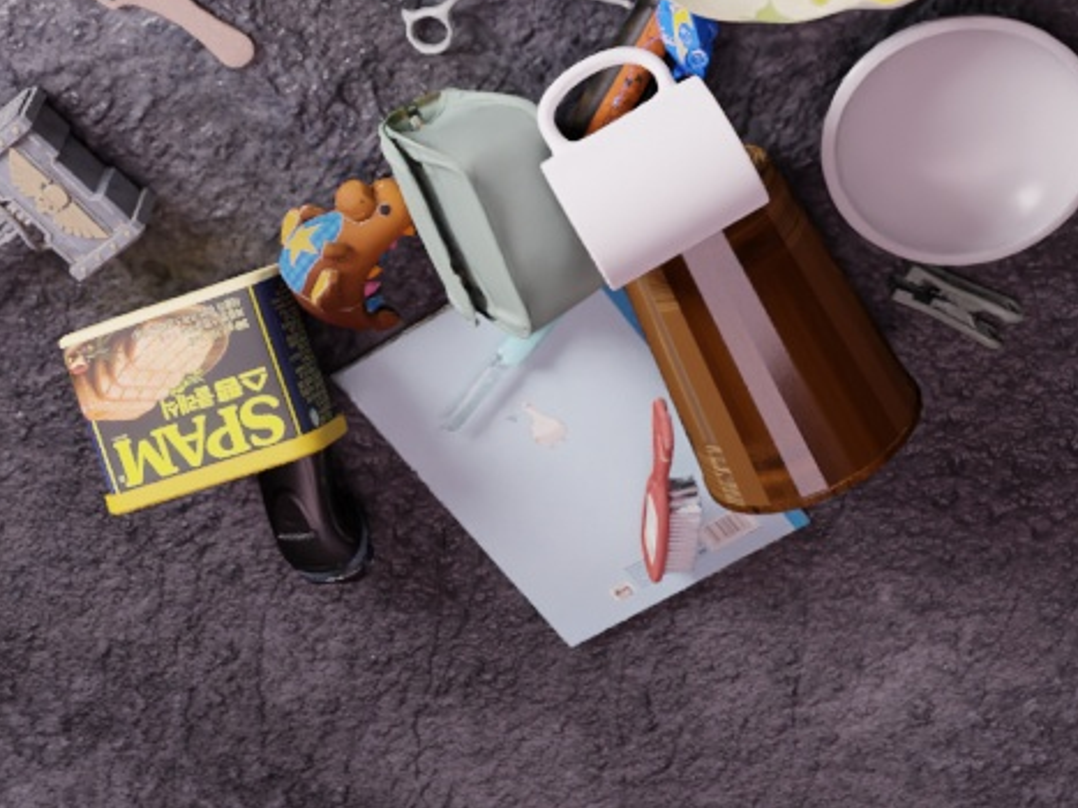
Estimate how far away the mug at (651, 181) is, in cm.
107.2
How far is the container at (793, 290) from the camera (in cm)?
116.5
